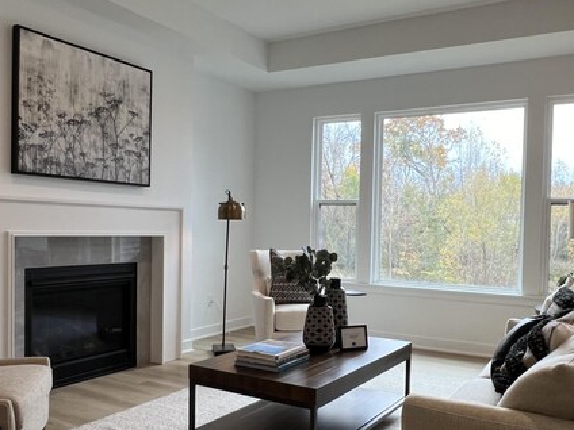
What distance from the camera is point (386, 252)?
5.60 m

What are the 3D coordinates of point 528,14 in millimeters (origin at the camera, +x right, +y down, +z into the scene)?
(1845, -1529, 4200)

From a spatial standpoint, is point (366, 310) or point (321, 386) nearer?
point (321, 386)

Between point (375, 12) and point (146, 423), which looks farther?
point (375, 12)

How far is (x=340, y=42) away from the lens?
5.01 meters

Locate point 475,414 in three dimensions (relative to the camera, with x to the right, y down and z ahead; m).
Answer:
(0.60, 0.63, 1.68)

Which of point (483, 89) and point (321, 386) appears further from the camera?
point (483, 89)

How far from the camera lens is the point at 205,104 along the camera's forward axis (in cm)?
559

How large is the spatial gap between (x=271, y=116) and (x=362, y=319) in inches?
96.7

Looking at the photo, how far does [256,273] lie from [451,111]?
2440 millimetres

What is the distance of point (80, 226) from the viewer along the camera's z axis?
3908mm

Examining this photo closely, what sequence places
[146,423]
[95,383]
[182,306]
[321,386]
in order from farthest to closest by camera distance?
1. [182,306]
2. [95,383]
3. [146,423]
4. [321,386]

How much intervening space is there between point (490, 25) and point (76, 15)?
309 cm

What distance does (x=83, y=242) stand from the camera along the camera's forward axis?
160 inches

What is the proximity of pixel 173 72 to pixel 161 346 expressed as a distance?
233 cm

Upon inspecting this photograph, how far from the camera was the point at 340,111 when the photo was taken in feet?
19.0

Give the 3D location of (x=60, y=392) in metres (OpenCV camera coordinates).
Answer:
(-1.55, 1.22, 3.74)

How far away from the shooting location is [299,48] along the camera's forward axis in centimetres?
523

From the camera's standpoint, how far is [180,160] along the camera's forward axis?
4834 millimetres

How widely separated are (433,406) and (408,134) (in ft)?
13.5

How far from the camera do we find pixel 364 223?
5628 millimetres

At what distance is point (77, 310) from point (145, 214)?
887 millimetres

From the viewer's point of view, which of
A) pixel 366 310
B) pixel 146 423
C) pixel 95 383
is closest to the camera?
pixel 146 423
